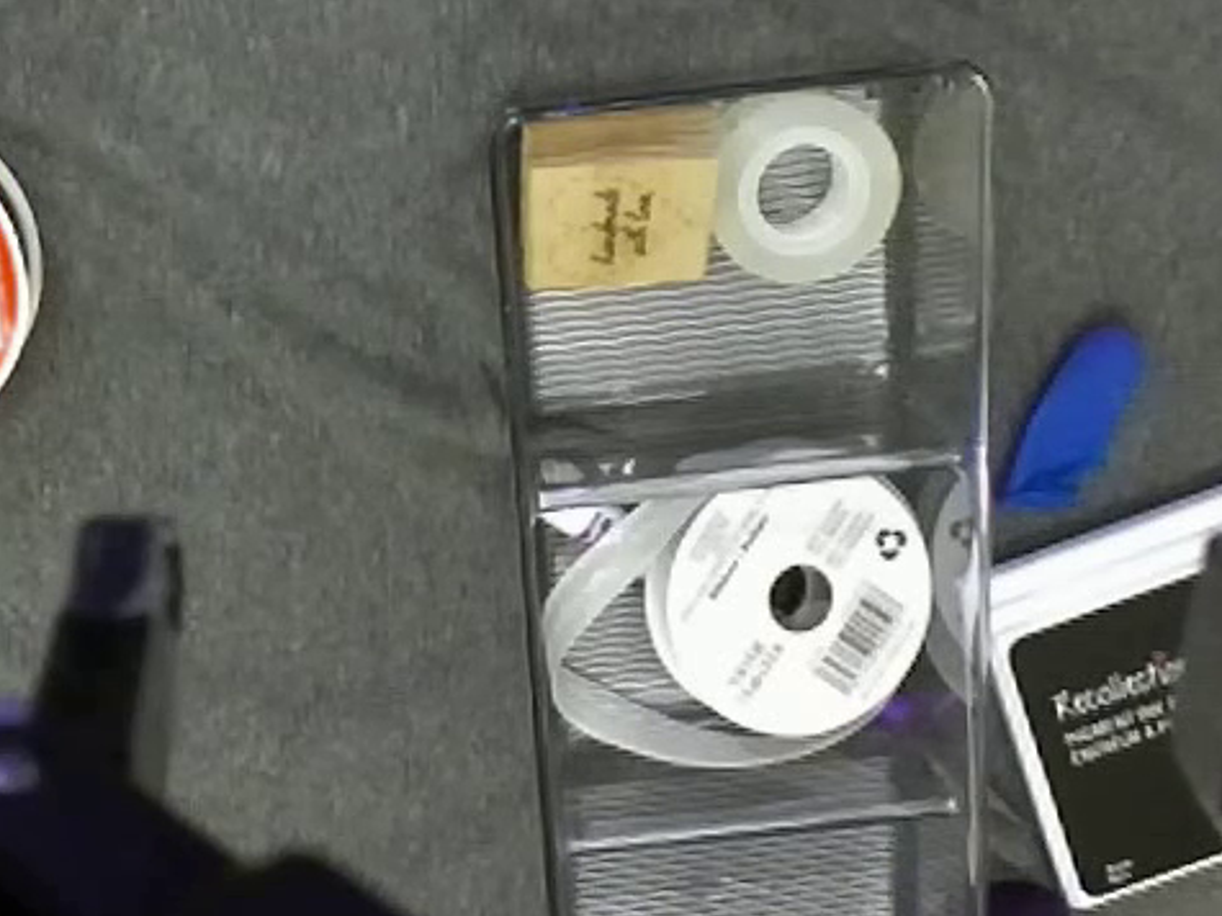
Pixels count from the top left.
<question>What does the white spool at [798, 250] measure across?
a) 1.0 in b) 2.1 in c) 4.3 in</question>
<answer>b</answer>
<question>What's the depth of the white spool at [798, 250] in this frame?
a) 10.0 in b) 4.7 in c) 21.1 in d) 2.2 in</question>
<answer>c</answer>
